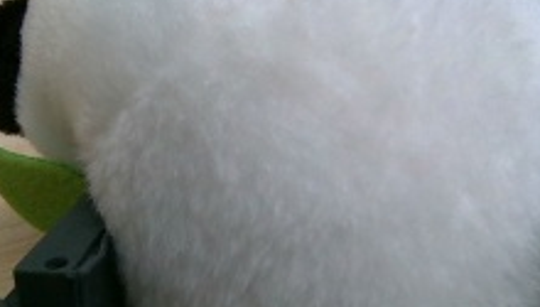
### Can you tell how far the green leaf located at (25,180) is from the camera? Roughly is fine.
0.11 m.

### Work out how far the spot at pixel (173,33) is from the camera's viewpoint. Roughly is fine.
0.08 m.

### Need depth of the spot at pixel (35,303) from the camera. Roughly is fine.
0.07 m.

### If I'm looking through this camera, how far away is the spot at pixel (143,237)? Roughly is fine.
0.08 m.

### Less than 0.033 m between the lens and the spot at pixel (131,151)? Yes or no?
No.

